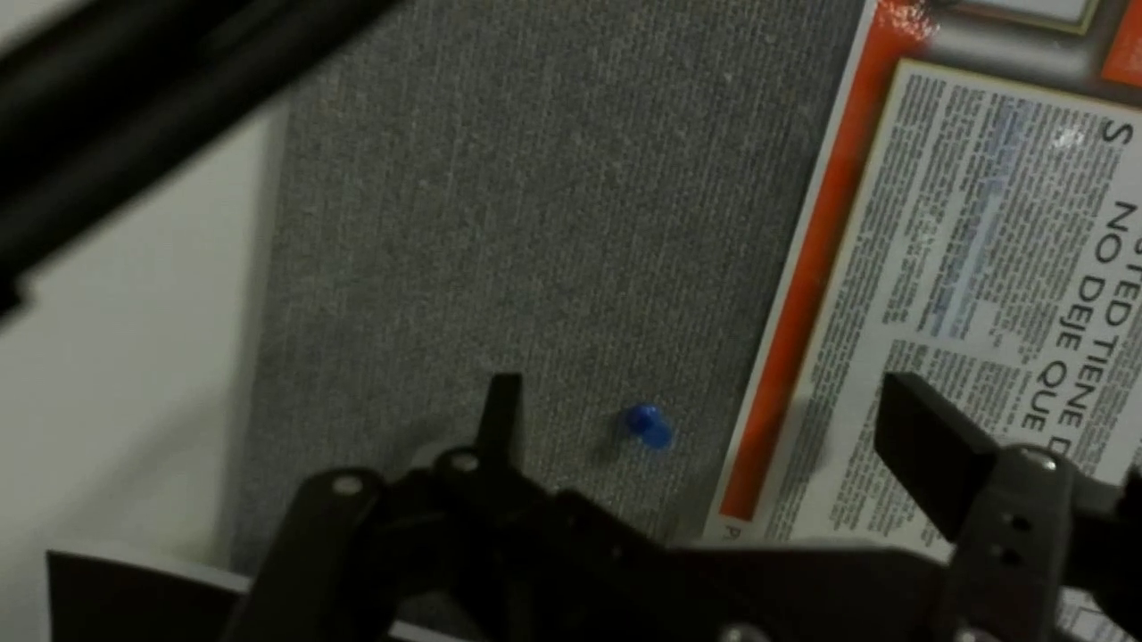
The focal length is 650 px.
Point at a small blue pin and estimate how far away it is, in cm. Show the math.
Position in the image: (644, 420)
Endpoints: (632, 407), (668, 444)
Size in the image = √((668 - 632)² + (444 - 407)²) = 52 px
Physical size ≈ 1.4 cm
Depth = focal length · physical size / size in the image = 650 · 1.4 / 52 = 17.5 cm
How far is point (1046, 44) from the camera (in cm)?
15.2
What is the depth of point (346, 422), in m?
0.196
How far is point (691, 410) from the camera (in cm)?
18.3
